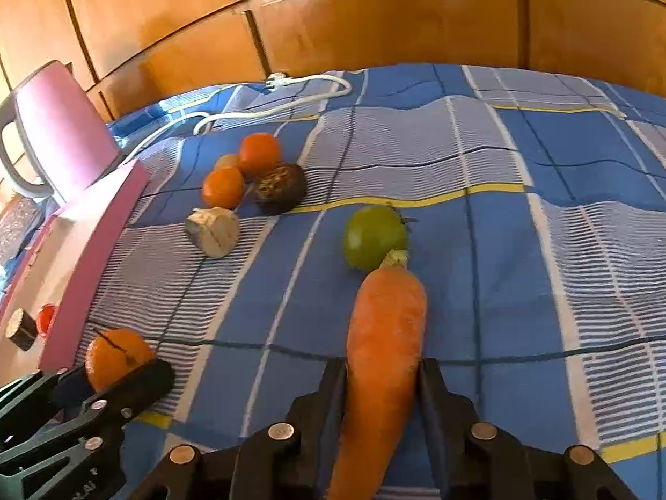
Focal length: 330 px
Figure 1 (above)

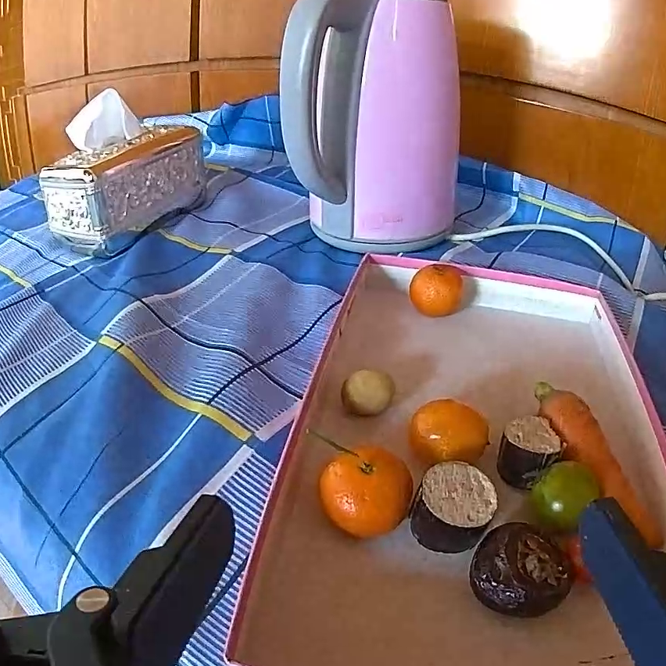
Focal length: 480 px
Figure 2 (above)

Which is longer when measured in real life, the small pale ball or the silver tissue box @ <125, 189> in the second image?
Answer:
the silver tissue box
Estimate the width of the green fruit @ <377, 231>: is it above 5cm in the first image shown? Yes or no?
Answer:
no
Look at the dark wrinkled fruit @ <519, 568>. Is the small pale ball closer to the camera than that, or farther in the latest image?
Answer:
farther
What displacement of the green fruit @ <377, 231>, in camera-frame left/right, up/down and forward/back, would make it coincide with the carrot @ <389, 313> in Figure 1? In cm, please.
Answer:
right: 0.5cm, then down: 3.5cm, then back: 3.4cm
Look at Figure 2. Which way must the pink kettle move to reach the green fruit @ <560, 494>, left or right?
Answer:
right
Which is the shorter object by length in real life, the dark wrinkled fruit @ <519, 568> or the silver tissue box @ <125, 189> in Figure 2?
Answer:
the dark wrinkled fruit
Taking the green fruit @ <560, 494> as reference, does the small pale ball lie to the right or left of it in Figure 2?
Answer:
left
